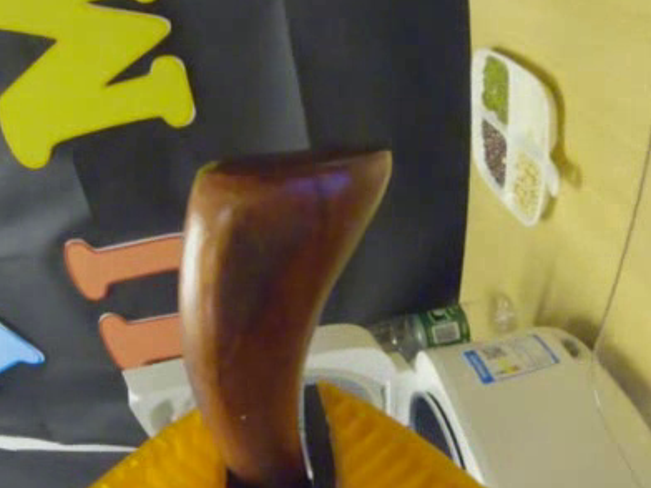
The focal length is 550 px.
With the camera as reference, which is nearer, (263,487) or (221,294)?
(221,294)

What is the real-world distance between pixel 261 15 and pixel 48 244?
537 millimetres

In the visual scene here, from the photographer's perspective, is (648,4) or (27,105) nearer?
(648,4)

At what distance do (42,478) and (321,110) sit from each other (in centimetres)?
105.2

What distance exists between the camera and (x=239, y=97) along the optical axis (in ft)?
2.35

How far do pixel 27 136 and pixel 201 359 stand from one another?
77.6 centimetres

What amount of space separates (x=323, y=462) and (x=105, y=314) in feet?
2.80

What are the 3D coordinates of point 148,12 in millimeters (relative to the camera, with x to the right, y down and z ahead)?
(-235, -351, 628)

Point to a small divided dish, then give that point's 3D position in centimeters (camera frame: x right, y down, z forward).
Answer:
[513, 135], at (19.4, -11.9, 50.9)

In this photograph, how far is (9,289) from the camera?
82.8 centimetres

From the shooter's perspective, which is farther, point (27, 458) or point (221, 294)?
point (27, 458)

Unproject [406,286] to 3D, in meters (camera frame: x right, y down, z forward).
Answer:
(0.135, 0.082, 0.889)

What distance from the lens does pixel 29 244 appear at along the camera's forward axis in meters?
0.79

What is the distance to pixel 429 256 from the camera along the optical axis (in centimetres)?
87.8

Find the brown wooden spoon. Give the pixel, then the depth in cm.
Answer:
[268,297], 8.2 cm

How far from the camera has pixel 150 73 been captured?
0.69 m

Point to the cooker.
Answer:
(542,422)

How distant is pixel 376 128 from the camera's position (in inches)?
30.22

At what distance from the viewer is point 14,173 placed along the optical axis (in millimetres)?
731

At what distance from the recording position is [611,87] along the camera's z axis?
1.183ft
